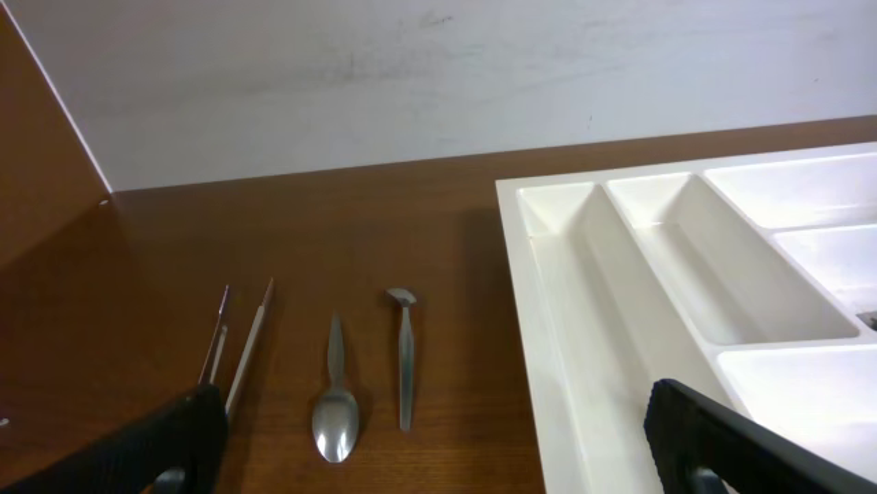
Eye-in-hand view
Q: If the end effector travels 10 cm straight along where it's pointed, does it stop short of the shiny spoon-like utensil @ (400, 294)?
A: yes
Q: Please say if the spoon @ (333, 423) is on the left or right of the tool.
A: Left for the spoon @ (333, 423).
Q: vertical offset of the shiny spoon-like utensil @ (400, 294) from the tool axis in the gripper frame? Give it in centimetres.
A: It's 12.7 cm down.
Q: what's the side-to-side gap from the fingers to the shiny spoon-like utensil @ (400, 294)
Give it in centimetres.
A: Maybe 3.3 cm to the left.
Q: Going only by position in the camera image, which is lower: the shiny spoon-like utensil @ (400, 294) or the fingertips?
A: In the camera image, the fingertips appear lower than the shiny spoon-like utensil @ (400, 294).
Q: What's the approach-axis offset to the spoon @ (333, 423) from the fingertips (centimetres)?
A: It's 11.7 cm.
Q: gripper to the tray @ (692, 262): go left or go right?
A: For the tray @ (692, 262), it's right.
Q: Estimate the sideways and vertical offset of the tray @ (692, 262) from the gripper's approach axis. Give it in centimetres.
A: You'd move 21.0 cm to the right and 10.1 cm down.
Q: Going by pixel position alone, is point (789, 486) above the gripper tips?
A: No.
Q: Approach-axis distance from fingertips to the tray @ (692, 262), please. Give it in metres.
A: 0.256 m.
